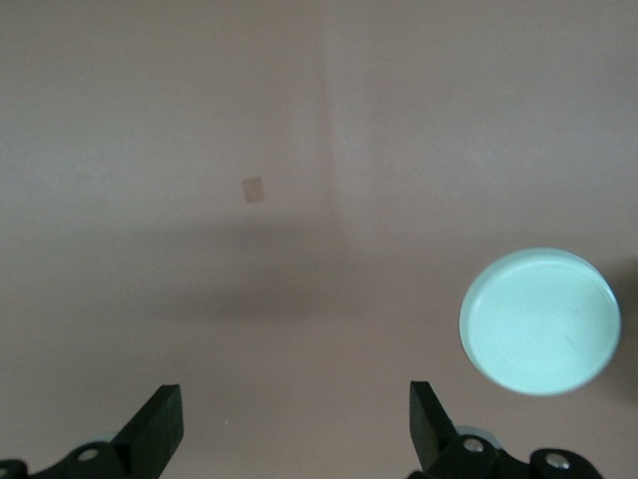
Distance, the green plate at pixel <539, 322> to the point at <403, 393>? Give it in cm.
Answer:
18.5 centimeters.
